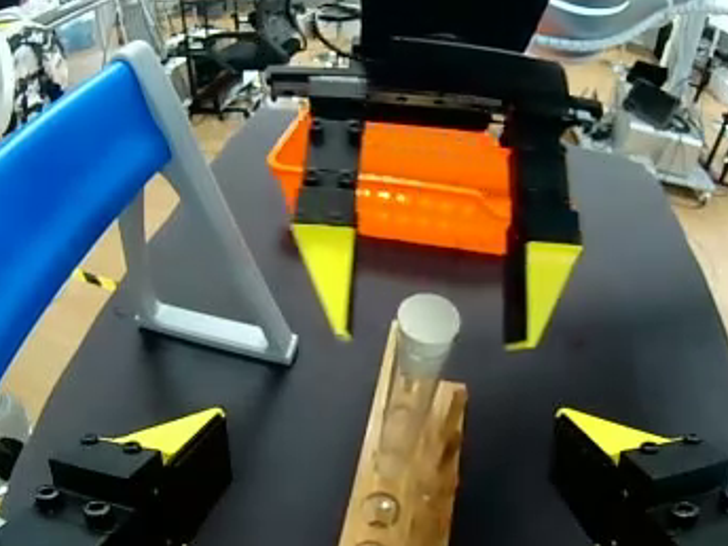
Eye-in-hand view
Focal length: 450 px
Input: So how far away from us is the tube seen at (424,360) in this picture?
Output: 15.7 cm
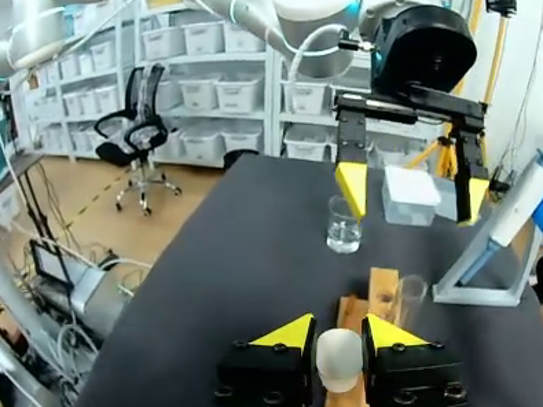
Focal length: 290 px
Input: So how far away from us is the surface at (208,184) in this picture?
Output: 224.0 cm
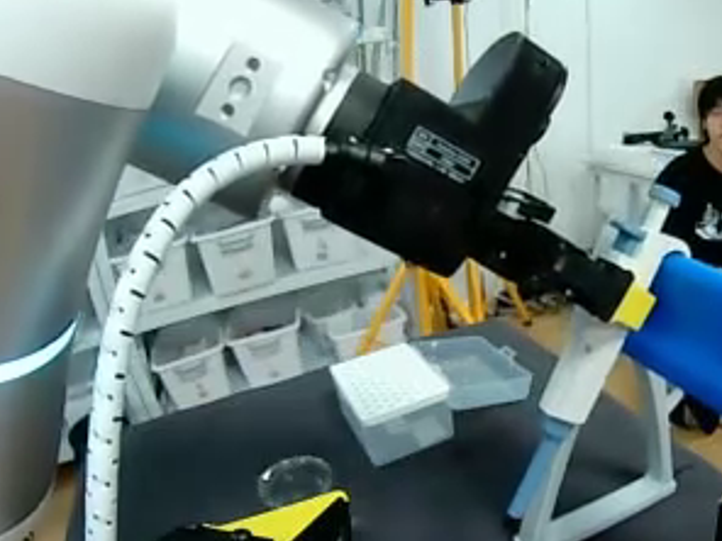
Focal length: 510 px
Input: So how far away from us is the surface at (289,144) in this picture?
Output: 15.6 cm
